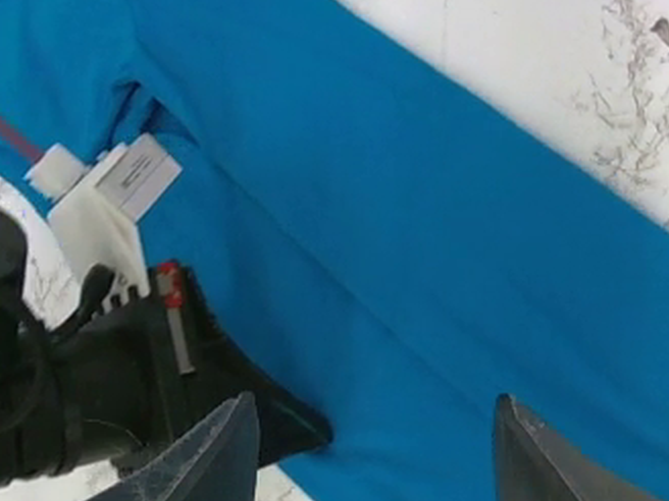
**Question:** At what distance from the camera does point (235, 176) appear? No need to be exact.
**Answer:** Estimated at 18in.

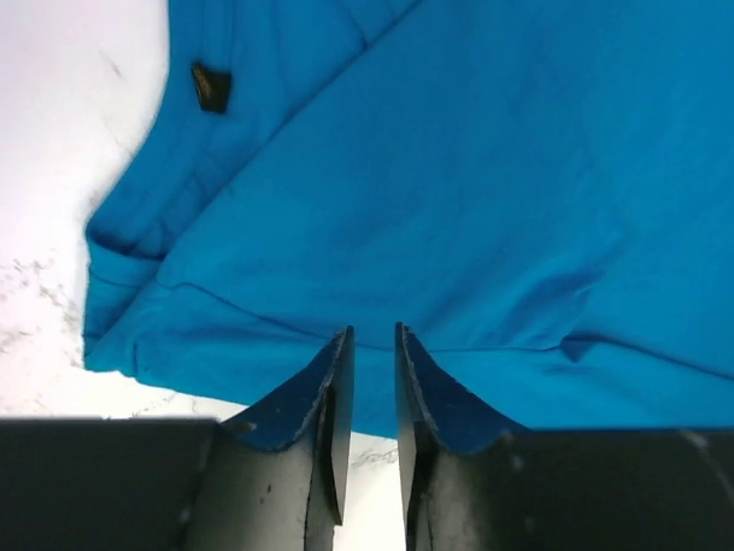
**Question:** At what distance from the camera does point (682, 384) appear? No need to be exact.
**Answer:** Estimated at 12in.

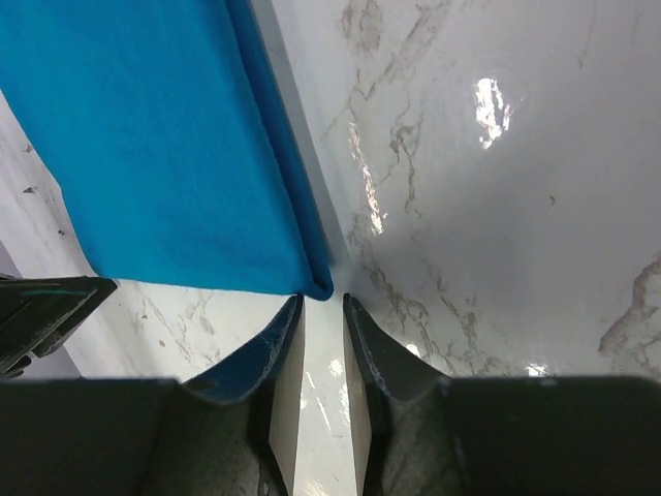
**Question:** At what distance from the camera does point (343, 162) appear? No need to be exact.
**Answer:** Estimated at 5in.

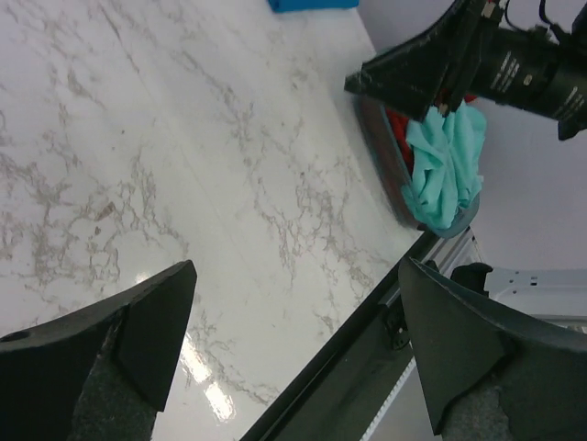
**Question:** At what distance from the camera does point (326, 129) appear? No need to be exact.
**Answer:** Estimated at 24in.

